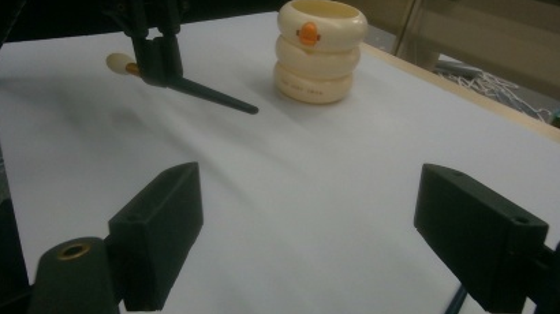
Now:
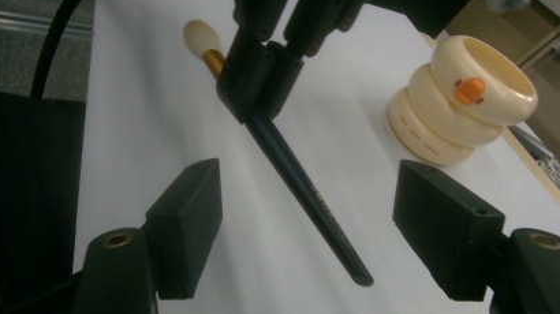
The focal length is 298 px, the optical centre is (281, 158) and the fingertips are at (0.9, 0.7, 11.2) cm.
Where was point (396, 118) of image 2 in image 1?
[280, 83]
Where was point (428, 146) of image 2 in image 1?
[311, 91]
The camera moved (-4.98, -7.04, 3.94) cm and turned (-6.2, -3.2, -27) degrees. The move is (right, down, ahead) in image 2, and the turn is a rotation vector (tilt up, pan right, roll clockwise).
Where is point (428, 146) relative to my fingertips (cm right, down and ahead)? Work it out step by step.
Same point in image 1: (311, 91)
Lens distortion: small
Corrected for the turn = (311, 91) rotated by (6.2, 3.2, 27) degrees = (364, 82)
Disparity in x = 364 − 428 = -64 px
Pixels from centre = 364 − 281 = 83 px
Depth = (focal length × move right − pixels from centre × move ahead) ÷ disparity = (298 × (-4.98) − 83 × 3.94) ÷ (-64) = (-1484.04 − 327.02) ÷ (-64) = -1811.06 ÷ (-64) = 28.3 cm
Right of the camera = (x − centre x) × depth ÷ focal length = (428 − 281) × 28.3 ÷ 298 = 14.0 cm
Down from the camera = (y − centre y) × depth ÷ focal length = (146 − 158) × 28.3 ÷ 298 = -1.1 cm
Offset = (right, down, depth) − fingertips = (14.0, -1.1, 28.3) − (0.9, 0.7, 11.2) = (13.1, -1.8, 17.1) cm
Would closing now pinch that exact spot? no
